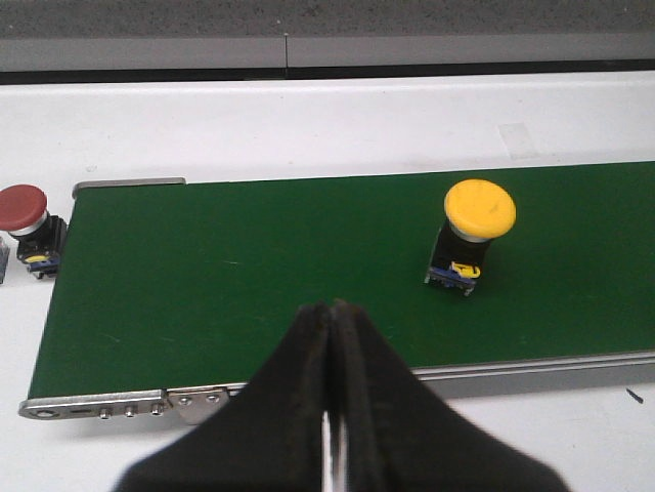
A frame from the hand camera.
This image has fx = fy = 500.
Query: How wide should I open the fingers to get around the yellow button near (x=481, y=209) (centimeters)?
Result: 3.8 cm.
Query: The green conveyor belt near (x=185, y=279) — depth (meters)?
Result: 0.323 m.
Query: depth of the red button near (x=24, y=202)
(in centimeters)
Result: 34.4 cm.
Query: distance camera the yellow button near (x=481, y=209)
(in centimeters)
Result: 27.8 cm.
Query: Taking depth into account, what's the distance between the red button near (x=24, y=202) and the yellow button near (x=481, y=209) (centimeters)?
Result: 29.9 cm.
